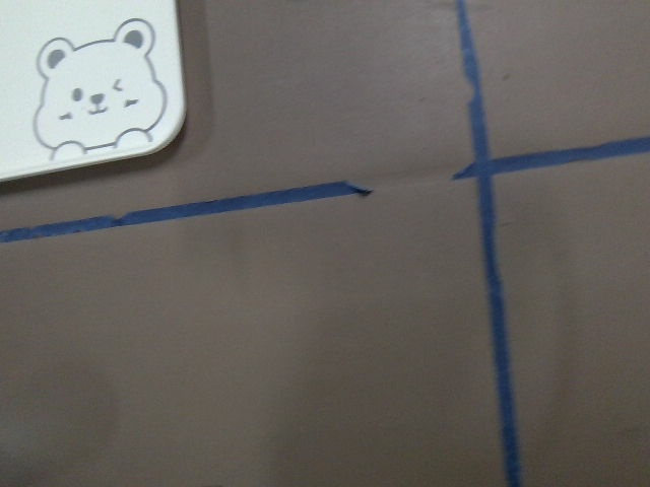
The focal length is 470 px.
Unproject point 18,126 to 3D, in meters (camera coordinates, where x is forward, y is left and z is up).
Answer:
(0.371, 0.244, 0.092)

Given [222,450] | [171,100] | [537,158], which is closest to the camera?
[537,158]

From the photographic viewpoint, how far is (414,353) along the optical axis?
0.31 metres

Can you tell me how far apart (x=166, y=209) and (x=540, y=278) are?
26.2 centimetres

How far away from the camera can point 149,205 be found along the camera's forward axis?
1.142 feet

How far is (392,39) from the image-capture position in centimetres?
32.4

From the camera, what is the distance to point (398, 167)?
1.042 ft

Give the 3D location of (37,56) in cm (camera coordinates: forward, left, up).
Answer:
(37.3, 23.1, 14.8)

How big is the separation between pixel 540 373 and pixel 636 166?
0.14 m

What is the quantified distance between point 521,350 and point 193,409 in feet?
0.74

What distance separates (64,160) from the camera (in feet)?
1.18

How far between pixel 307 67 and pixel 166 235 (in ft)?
0.52

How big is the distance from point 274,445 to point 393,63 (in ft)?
0.90

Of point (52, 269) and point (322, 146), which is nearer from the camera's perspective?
point (322, 146)

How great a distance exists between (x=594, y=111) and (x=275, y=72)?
0.702ft

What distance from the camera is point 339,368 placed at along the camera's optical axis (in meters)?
0.32

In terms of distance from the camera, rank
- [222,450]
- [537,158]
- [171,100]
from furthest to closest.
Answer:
[171,100] > [222,450] > [537,158]

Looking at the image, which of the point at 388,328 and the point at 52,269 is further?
the point at 52,269

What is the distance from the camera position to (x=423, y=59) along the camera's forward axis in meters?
0.32

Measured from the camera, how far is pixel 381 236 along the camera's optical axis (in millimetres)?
317

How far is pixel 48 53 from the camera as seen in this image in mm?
371

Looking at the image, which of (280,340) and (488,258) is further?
(280,340)

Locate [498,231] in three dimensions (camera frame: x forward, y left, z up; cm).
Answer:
(30.4, -11.1, 0.7)
